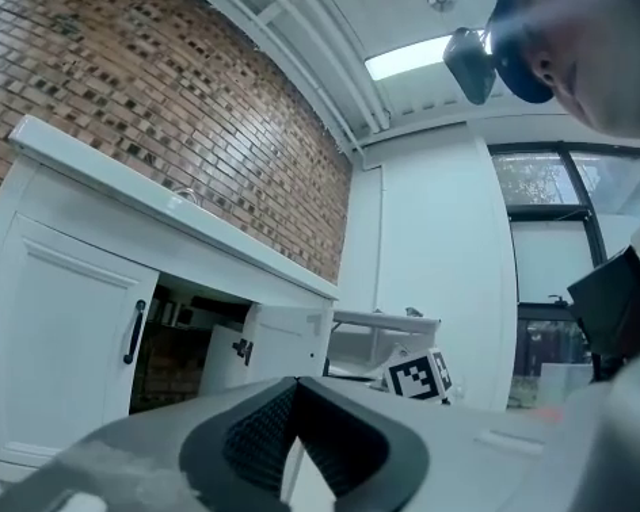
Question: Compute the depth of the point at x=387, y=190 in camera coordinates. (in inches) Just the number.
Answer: 74.6

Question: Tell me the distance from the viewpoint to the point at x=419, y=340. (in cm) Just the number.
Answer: 108.1

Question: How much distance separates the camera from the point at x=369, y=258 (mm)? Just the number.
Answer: 1741

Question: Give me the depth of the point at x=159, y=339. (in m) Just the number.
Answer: 0.622

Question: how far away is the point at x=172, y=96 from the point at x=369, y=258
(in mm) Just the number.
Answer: 1711

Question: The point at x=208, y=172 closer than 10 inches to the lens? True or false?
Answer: false

